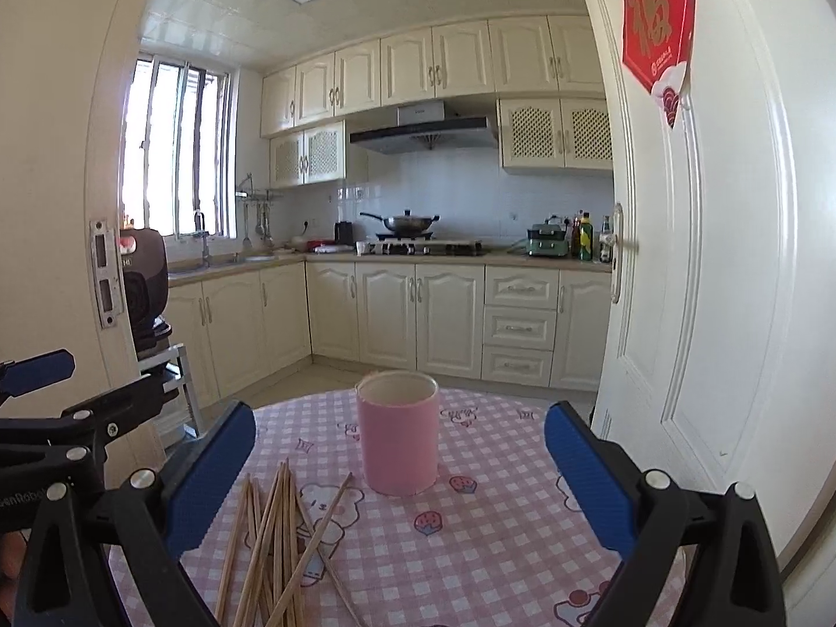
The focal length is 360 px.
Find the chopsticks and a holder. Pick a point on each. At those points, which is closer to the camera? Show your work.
Chopsticks: pixel (278, 557), depth ~ 22.4 cm
Holder: pixel (399, 435), depth ~ 29.6 cm
Comparison: 22.4 < 29.6
Answer: chopsticks
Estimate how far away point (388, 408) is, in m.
0.292
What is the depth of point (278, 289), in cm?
211.4
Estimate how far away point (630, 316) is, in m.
0.702
